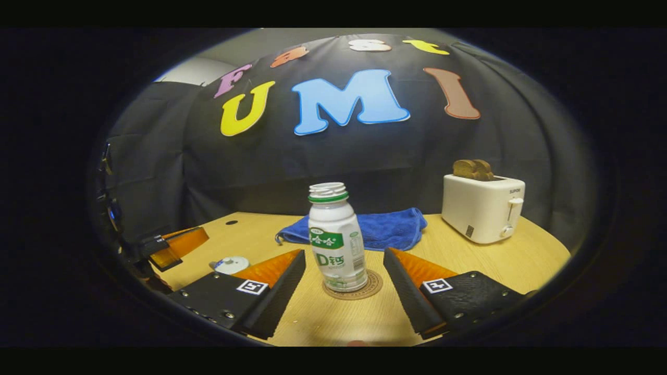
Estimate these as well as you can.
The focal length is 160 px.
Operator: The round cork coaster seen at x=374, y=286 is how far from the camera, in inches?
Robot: It's about 8.1 in away.
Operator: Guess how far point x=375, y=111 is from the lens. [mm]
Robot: I'd estimate 377 mm.
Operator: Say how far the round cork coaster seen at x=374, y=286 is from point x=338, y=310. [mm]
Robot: My estimate is 73 mm.
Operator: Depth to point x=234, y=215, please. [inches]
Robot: It's roughly 26.3 in from the lens.
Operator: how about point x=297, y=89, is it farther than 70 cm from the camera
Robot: no
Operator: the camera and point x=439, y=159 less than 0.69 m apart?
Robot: yes
